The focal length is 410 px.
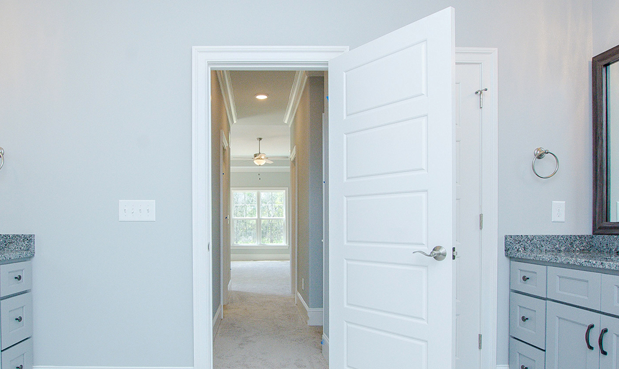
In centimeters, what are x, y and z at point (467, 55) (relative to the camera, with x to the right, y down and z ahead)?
(91, -74, 250)

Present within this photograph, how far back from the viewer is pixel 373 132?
215cm

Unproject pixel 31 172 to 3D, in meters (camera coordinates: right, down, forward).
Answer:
(-1.62, -0.07, 2.30)

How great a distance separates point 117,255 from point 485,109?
2.30 metres

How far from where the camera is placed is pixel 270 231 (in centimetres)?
1035

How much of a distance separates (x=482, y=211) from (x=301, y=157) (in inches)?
95.9

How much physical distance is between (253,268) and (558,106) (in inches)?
269

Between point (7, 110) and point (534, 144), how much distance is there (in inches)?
122

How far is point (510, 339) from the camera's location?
2.42 meters

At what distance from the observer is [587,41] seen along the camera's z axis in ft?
8.51

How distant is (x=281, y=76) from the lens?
426 centimetres

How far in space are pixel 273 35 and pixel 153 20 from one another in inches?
27.8

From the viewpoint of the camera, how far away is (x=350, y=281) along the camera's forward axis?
7.34 ft

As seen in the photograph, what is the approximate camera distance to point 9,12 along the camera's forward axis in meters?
2.34

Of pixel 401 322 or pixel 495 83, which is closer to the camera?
pixel 401 322

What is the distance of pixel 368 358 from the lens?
2110 millimetres

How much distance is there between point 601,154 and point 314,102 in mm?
2260

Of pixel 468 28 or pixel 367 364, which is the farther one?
pixel 468 28

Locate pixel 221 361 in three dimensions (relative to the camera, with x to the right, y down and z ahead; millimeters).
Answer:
(-634, 1276, 2859)

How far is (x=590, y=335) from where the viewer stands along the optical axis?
191 cm
